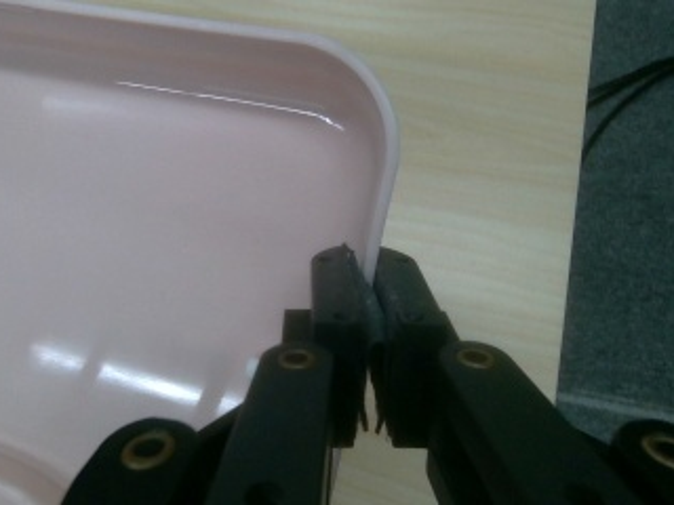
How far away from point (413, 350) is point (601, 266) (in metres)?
0.901

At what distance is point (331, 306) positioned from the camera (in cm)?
8.4

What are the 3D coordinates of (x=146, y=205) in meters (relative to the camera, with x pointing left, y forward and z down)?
(0.077, 0.182, -0.019)

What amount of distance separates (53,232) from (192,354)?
0.079 metres

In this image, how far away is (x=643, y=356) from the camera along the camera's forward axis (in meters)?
0.820

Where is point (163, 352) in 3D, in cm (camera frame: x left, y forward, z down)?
(6.9, 17.9, 4.0)

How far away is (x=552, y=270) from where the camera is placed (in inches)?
9.99

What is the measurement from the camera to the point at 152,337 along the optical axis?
0.180 meters

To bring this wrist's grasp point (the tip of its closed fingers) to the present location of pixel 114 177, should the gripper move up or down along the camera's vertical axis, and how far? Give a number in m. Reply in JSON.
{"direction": "up", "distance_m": 0.037}

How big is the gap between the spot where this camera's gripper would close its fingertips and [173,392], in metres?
0.106

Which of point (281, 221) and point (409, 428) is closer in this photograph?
point (409, 428)

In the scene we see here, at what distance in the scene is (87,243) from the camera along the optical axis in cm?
18.4

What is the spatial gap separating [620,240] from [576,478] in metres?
0.943

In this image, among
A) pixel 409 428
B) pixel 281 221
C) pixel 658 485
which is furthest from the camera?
pixel 281 221

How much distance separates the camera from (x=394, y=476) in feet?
0.776

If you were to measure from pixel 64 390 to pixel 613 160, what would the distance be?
973 mm

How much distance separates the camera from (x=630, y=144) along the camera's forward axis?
2.913ft

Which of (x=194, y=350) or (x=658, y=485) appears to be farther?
(x=194, y=350)

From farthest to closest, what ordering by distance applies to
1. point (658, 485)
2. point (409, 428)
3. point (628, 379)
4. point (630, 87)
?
point (630, 87)
point (628, 379)
point (409, 428)
point (658, 485)

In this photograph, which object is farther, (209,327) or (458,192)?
(458,192)

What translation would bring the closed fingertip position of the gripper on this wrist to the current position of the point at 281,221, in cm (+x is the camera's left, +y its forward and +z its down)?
(2.5, 6.3, -1.8)

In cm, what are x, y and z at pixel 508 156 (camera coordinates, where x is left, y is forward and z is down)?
(-9.8, 26.7, -5.5)

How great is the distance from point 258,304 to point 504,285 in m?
0.144

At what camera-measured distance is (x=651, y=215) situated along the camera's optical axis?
0.861 meters

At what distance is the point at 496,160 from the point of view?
10.50 inches

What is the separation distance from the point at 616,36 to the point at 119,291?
107.8 cm

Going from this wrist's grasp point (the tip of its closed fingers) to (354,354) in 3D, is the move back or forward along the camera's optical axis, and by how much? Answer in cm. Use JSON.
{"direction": "back", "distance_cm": 3.4}
